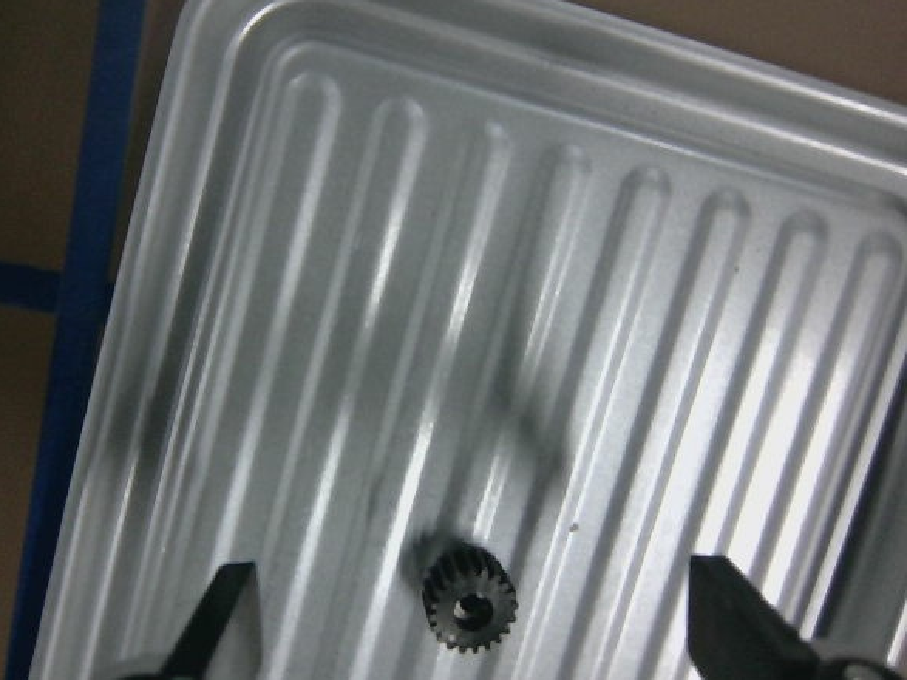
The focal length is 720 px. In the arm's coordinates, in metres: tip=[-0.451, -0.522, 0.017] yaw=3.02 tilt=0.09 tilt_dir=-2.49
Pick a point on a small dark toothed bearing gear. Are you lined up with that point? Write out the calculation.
Small dark toothed bearing gear: pixel (468, 595)
Going straight down, the gripper lands at: (462, 557)
Error right in the image ≈ 0.001 m
Error up in the image ≈ -0.010 m
Image right, in the arm's axes = (cos(yaw), sin(yaw)) = (cos(3.02), sin(3.02)) = (-0.993, 0.121)
Image up, in the arm's axes = (-sin(yaw), cos(yaw)) = (-0.121, -0.993)
Move = error right · image right + error up · image up = 0.001 · (-0.993, 0.121) + (-0.010) · (-0.121, -0.993) = (0.000, 0.010) m
New position = tip + move = (-0.451, -0.522) + (0.000, 0.010) = (-0.451, -0.512) m
Length of the move = √(0.000² + 0.010²) = 0.010 m
Lined up (within 0.02 m)? 0.010 < 0.02, so yes
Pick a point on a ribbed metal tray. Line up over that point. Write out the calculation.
Ribbed metal tray: pixel (510, 271)
Going straight down, the gripper lands at: (462, 557)
Error right in the image ≈ 0.013 m
Error up in the image ≈ 0.068 m
Image right, in the arm's axes = (cos(yaw), sin(yaw)) = (cos(3.02), sin(3.02)) = (-0.993, 0.121)
Image up, in the arm's axes = (-sin(yaw), cos(yaw)) = (-0.121, -0.993)
Move = error right · image right + error up · image up = 0.013 · (-0.993, 0.121) + 0.068 · (-0.121, -0.993) = (-0.021, -0.066) m
New position = tip + move = (-0.451, -0.522) + (-0.021, -0.066) = (-0.472, -0.588) m
Length of the move = √((-0.021)² + (-0.066)²) = 0.069 m
Lined up already (within 0.02 m)? 0.069 ≥ 0.02, so no
